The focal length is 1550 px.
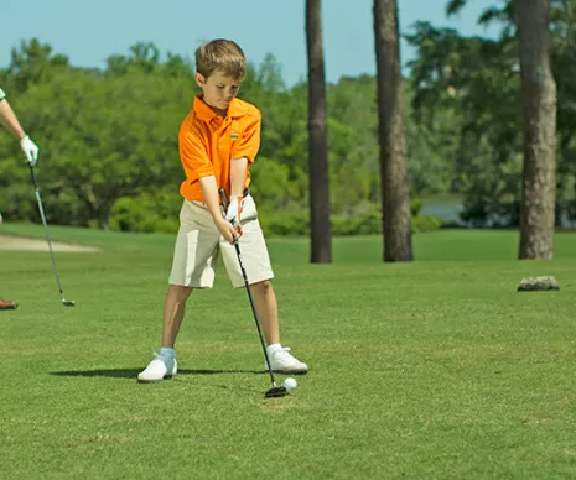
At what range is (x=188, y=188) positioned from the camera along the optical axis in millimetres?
8096

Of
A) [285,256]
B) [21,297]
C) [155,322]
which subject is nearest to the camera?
[155,322]

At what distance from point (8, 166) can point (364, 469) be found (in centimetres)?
7265

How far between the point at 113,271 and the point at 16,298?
253 inches

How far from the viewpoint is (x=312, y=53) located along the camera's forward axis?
28.2 metres

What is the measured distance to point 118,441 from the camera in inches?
251

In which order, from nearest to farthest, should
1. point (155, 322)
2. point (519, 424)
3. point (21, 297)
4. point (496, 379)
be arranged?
point (519, 424), point (496, 379), point (155, 322), point (21, 297)

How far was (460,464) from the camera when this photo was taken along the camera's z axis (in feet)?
18.5

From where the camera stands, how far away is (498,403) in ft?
23.0

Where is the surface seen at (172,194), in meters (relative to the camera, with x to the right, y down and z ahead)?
(-5.82, -2.28, 78.41)

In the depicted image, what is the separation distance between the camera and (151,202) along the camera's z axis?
77.1 metres

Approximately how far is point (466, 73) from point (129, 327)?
45.2 meters

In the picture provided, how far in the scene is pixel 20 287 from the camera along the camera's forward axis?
16.2 m

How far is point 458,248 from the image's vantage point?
40.8m

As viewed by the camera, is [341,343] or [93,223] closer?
[341,343]

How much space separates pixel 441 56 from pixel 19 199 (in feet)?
98.2

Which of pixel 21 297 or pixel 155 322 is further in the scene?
pixel 21 297

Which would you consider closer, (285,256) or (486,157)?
(285,256)

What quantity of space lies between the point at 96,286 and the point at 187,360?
7289 mm

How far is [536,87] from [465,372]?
1506 centimetres

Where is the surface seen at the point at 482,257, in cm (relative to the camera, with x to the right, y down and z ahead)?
(461, 43, 3704)

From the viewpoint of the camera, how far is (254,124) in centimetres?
806

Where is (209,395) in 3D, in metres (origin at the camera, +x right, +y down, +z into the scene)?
(-0.38, 0.75, 7.51)
